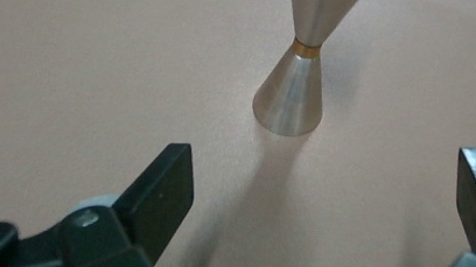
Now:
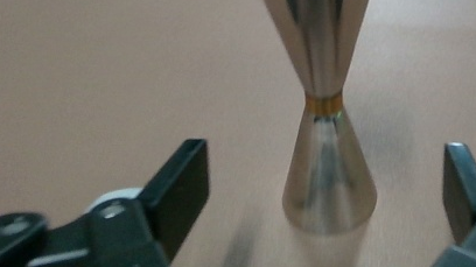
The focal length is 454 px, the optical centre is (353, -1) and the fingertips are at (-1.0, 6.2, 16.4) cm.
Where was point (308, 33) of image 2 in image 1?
[314, 8]
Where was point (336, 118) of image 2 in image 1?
[312, 61]
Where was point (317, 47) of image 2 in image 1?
[317, 17]
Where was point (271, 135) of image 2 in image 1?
[253, 47]
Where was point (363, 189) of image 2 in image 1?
[314, 111]
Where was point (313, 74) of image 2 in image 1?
[307, 31]
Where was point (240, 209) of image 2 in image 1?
[221, 98]
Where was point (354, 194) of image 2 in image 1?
[306, 113]
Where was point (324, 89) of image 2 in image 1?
[311, 41]
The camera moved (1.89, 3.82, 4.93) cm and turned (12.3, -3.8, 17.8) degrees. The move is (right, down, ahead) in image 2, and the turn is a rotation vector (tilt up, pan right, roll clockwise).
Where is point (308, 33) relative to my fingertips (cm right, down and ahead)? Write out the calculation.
Same point in image 1: (314, 8)
Lens distortion: small
Corrected for the turn = (314, 8) rotated by (-12.3, 3.8, -17.8) degrees = (363, 113)
Disparity in y = 113 − 33 = 80 px
Pixels from centre = 113 − (-1) = 114 px
Depth = (focal length × move down − pixels from centre × move ahead) / disparity = (454 × 3.82 − 114 × 4.93) / 80 = (1734.28 − 562.02) / 80 = 1172.26 / 80 = 14.7 cm
Right of the camera = (x − centre x) × depth / focal length = (308 − 353) × 14.7 / 454 = -1.5 cm
Down from the camera = (y − centre y) × depth / focal length = (33 − (-1)) × 14.7 / 454 = 1.1 cm
Offset = (right, down, depth) − fingertips = (-1.5, 1.1, 14.7) − (-1.0, 6.2, 16.4) = (-0.5, -5.1, -1.7) cm
Is that point where the fingertips would close? no
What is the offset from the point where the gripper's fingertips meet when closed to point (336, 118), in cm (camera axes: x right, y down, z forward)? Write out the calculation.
Same point in image 1: (312, 61)
Lens distortion: small
Corrected for the turn = (312, 61) rotated by (-12.3, 3.8, -17.8) degrees = (378, 169)
Disparity in y = 169 − 118 = 51 px
Pixels from centre = 169 − (-1) = 170 px
Depth = (focal length × move down − pixels from centre × move ahead) / disparity = (454 × 3.82 − 170 × 4.93) / 51 = (1734.28 − 838.1) / 51 = 896.18 / 51 = 17.6 cm
Right of the camera = (x − centre x) × depth / focal length = (336 − 353) × 17.6 / 454 = -0.7 cm
Down from the camera = (y − centre y) × depth / focal length = (118 − (-1)) × 17.6 / 454 = 4.6 cm
Offset = (right, down, depth) − fingertips = (-0.7, 4.6, 17.6) − (-1.0, 6.2, 16.4) = (0.3, -1.6, 1.2) cm
Is that point where the fingertips would close? maybe
